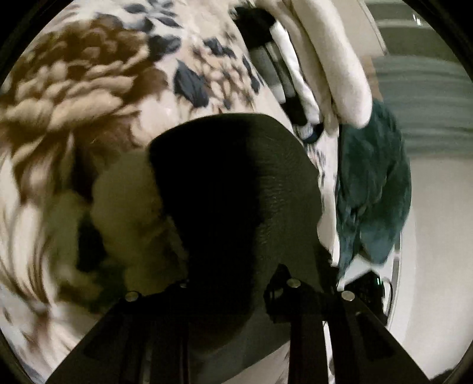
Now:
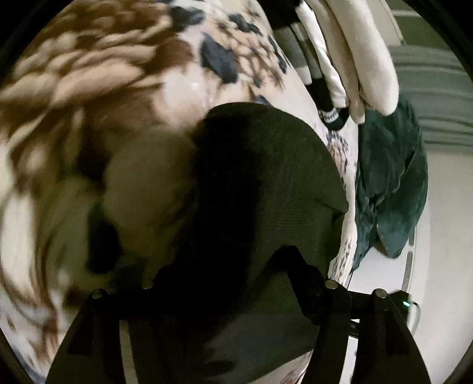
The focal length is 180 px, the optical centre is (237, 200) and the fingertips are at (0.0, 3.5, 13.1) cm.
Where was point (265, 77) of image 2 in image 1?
[236, 99]
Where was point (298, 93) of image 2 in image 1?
[270, 111]
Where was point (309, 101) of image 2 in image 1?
[283, 118]
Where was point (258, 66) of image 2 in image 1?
[229, 89]
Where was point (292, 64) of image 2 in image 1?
[267, 82]
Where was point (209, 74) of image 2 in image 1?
[182, 100]
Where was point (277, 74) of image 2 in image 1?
[248, 95]
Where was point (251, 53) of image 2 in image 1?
[223, 77]
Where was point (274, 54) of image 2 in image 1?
[247, 75]
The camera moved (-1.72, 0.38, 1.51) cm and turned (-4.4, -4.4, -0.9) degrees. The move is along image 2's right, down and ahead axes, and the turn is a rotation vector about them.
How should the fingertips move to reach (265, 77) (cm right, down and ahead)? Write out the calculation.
Match in image 1: (236, 99)
Lens distortion: too large to triangulate
Depth ≈ 16.5 cm
Right of the camera ≈ 3.2 cm
Down from the camera ≈ -13.7 cm
Offset = (right, down, depth) - fingertips = (3.2, -13.7, 16.5) - (0.0, 3.5, 13.1) = (3.2, -17.2, 3.4) cm
Is that point where the fingertips would close? no
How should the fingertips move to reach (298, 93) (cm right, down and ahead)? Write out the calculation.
Match in image 1: (270, 111)
Lens distortion: too large to triangulate
Depth ≈ 21.8 cm
Right of the camera ≈ 9.0 cm
Down from the camera ≈ -15.6 cm
Offset = (right, down, depth) - fingertips = (9.0, -15.6, 21.8) - (0.0, 3.5, 13.1) = (9.0, -19.1, 8.7) cm
Is that point where the fingertips would close? no
